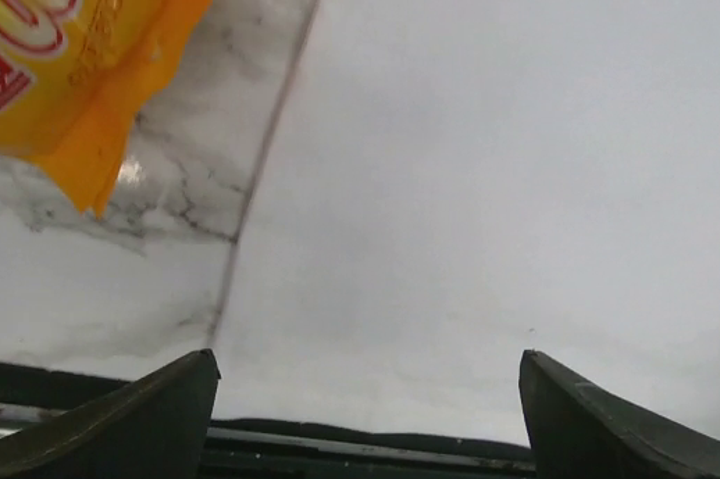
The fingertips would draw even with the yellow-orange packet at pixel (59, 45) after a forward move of 7.7 cm.
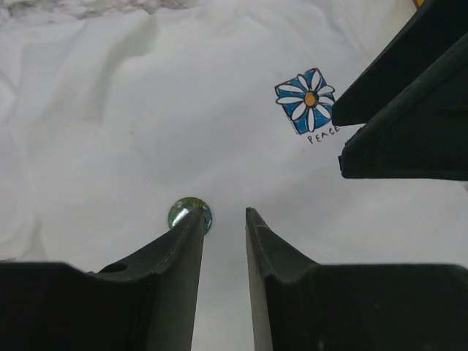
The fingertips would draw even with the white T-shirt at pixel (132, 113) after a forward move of 16.1 cm.
